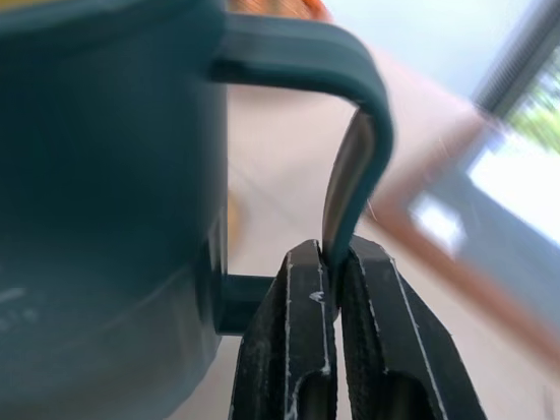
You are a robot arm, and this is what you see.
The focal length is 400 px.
Estimate the distance from the camera to the point at <397, 326>. Give it in m. -> 0.064 m
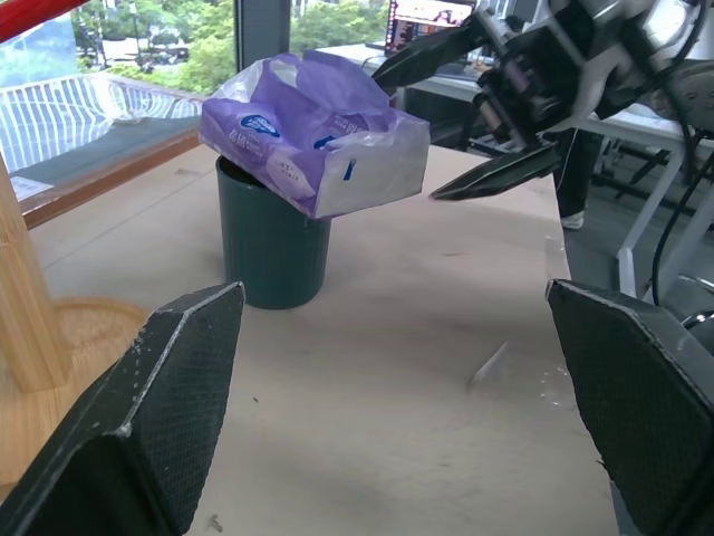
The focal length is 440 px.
Estimate the distance from the camera to the point at <529, 66>. Give it in m. -> 0.243 m
